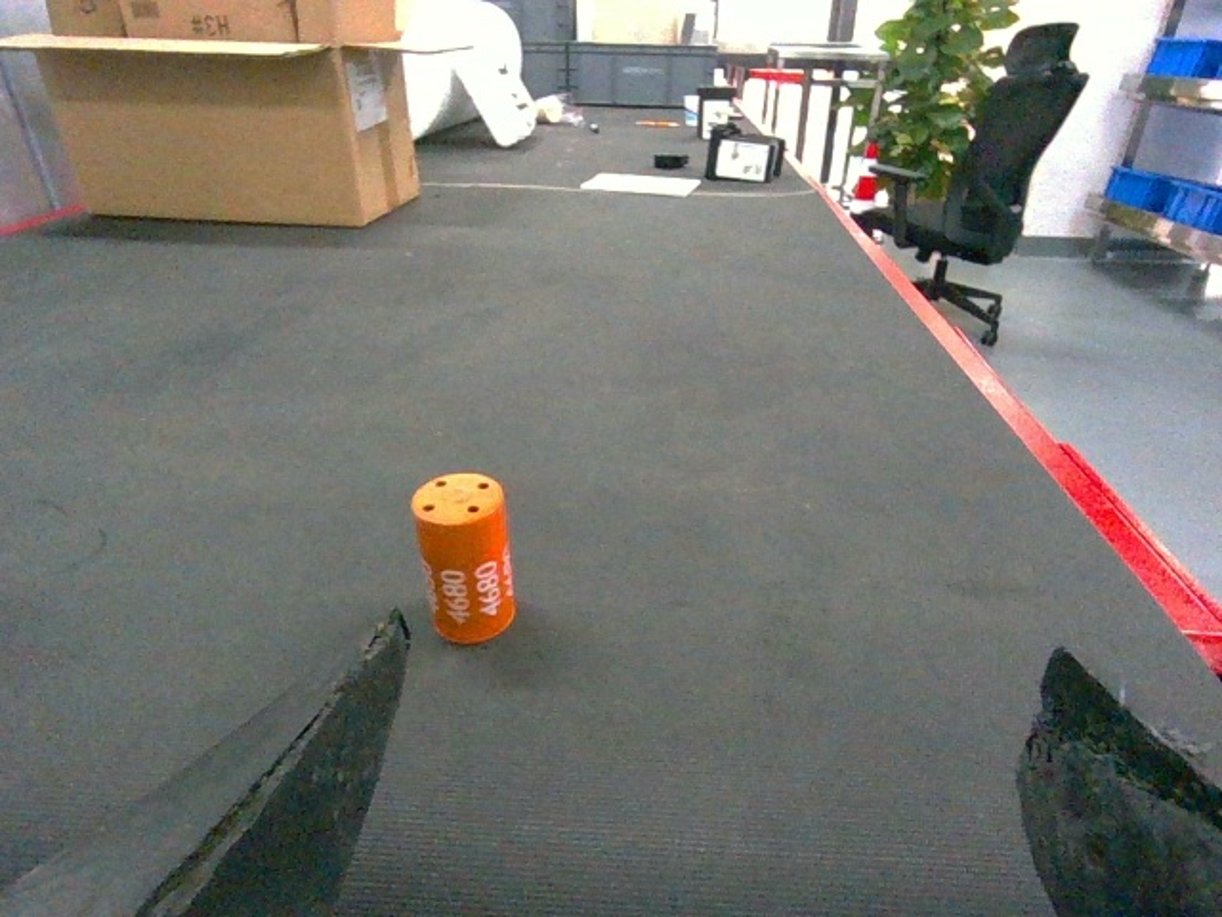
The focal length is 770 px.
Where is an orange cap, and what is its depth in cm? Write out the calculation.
Position in the image: (464, 558)
Edge pixels: (452, 475), (485, 640)
Size in pixels = sqrt((485 - 452)^2 + (640 - 475)^2) = 168 px
True size: about 8.9 cm
Depth = focal length * true size / size in pixels = 770 * 8.9 / 168 = 40.8 cm
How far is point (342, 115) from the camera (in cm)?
108.8
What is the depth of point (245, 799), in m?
0.069
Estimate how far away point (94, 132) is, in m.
1.131
